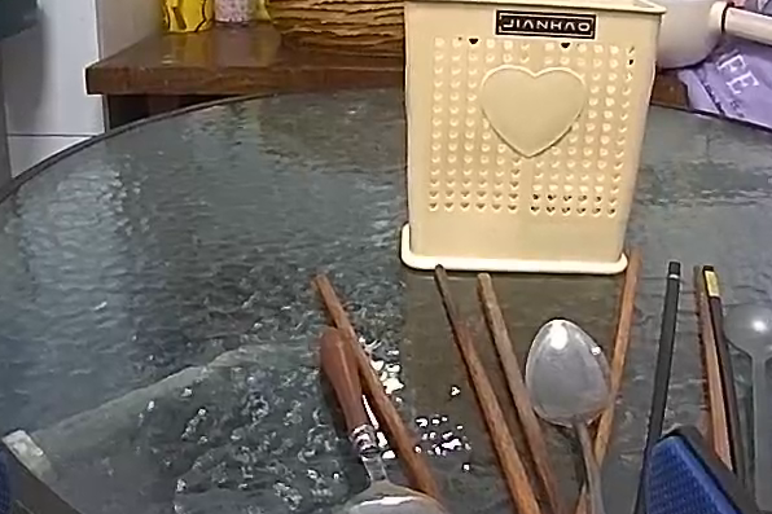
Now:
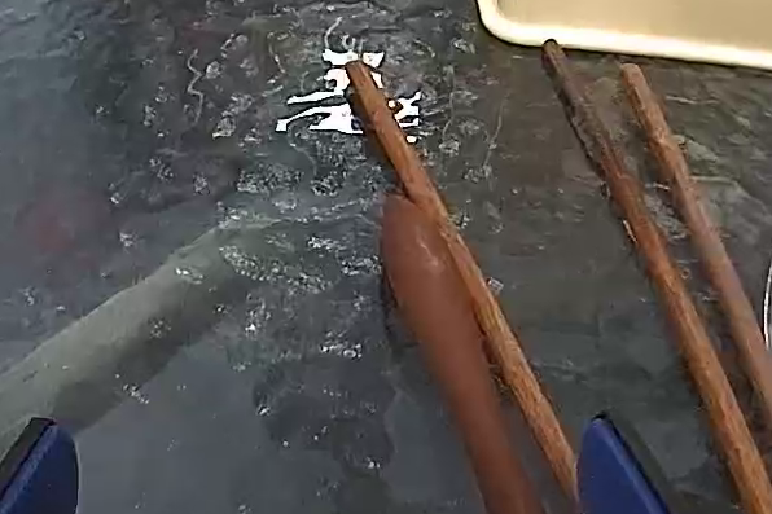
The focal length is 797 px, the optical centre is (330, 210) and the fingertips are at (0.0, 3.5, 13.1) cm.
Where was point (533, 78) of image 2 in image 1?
[426, 286]
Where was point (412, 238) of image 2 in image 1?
[332, 343]
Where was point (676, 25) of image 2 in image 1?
[520, 251]
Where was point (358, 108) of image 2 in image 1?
[320, 299]
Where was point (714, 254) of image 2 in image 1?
[503, 350]
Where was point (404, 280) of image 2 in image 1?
[325, 363]
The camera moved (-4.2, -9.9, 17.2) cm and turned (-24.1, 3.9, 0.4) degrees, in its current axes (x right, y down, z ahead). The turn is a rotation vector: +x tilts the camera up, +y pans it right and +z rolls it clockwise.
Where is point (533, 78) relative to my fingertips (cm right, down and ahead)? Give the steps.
Same point in image 1: (426, 286)
Lens distortion: small
Without the rotation = (426, 286) rotated by (24.1, -3.9, -0.4) degrees = (373, -59)
Parallax in x = 373 - 533 = -160 px
Pixels from centre = 373 - 330 = 43 px
Depth = (focal length * move right - pixels from centre * move ahead) / parallax = (797 * (-4.2) - 43 * 17.2) / (-160) = (-3347.4 - 739.6) / (-160) = -4087 / (-160) = 25.5 cm
Right of the camera ≈ 6.7 cm
Down from the camera ≈ -4.4 cm
Offset = (right, down, depth) - fingertips = (6.7, -4.4, 25.5) - (0.0, 3.5, 13.1) = (6.7, -7.9, 12.4) cm
Between the fingers? no
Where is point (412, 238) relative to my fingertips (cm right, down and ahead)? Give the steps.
Same point in image 1: (332, 343)
Lens distortion: small
Without the rotation = (332, 343) rotated by (24.1, -3.9, -0.4) degrees = (276, 2)
Parallax in y = 2 - 238 = -236 px
Pixels from centre = 2 - 210 = -208 px
Depth = (focal length * move down - pixels from centre * move ahead) / parallax = (797 * (-9.9) - (-208) * 17.2) / (-236) = (-7890.3 - (-3577.6)) / (-236) = -4312.7 / (-236) = 18.3 cm
Right of the camera = (x - centre x) * depth / focal length = (412 - 330) * 18.3 / 797 = 1.9 cm
Down from the camera = (y - centre y) * depth / focal length = (238 - 210) * 18.3 / 797 = 0.6 cm
Offset = (right, down, depth) - fingertips = (1.9, 0.6, 18.3) - (0.0, 3.5, 13.1) = (1.9, -2.9, 5.2) cm
Between the fingers? no
